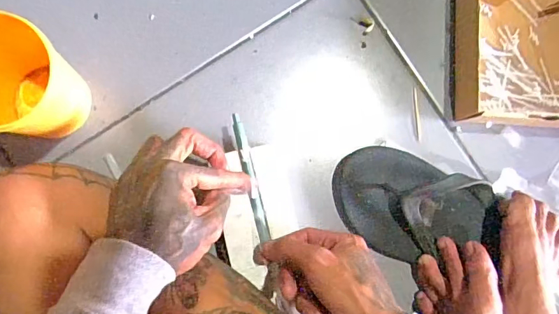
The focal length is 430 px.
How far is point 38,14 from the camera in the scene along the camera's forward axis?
0.43 metres

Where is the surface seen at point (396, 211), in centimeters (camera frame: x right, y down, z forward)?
(12.3, 5.8, 45.2)

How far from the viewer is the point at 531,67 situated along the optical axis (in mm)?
498

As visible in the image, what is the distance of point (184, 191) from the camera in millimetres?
331

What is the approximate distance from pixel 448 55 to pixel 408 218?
18.8 cm

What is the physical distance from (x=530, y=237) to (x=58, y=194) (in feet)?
1.41

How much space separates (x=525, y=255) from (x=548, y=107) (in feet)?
0.61

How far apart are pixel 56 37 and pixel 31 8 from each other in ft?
0.13

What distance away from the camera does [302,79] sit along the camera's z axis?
473mm

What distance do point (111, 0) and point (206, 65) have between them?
0.12m

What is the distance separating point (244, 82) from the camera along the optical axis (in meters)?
0.46

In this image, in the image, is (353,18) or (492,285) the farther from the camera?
(353,18)

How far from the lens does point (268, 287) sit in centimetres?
40.7

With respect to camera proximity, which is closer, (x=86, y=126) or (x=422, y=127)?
(x=86, y=126)

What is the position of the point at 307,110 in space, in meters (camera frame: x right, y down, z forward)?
(0.031, -0.051, 0.473)

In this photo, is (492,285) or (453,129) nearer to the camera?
(492,285)

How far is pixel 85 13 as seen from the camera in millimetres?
444

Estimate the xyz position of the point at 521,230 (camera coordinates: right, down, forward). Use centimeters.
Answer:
(23.7, 7.2, 42.3)

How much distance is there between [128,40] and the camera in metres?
0.45

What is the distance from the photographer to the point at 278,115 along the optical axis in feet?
1.54

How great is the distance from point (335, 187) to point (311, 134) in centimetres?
6.4
